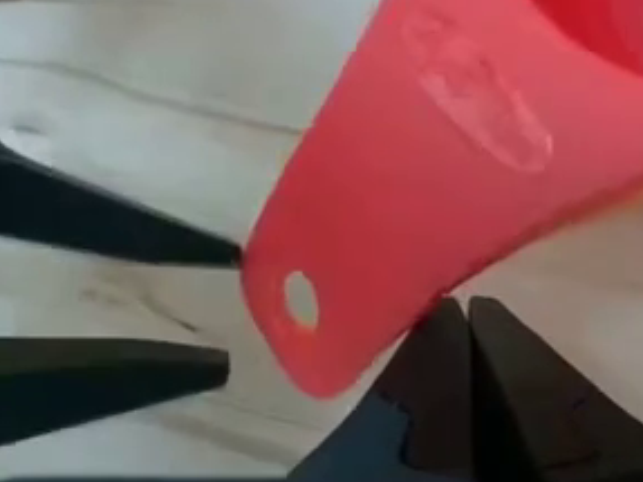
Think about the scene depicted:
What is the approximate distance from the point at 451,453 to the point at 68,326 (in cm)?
14.5

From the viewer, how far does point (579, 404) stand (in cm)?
7.0

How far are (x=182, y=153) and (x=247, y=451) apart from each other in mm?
71

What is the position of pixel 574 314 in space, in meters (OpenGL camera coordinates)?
(0.048, -0.014, -0.135)

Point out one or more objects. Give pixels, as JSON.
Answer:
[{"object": "handle", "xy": [408, 285]}]

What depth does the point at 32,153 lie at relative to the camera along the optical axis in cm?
19.7

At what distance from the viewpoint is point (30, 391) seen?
0.111 metres

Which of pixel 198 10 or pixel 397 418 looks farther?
pixel 198 10

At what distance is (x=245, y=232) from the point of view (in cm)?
16.8

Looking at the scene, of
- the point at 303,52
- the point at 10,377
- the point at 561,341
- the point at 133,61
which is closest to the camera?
the point at 10,377

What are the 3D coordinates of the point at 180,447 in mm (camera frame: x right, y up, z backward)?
(-32, -47, -171)

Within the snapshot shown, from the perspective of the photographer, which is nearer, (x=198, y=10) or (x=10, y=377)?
(x=10, y=377)

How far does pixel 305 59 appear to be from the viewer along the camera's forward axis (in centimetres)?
16.4

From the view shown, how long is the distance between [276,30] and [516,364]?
0.368 ft

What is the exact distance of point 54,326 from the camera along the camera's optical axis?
0.190 meters

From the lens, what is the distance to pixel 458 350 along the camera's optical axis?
0.086 metres

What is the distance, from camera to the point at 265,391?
16.3 cm
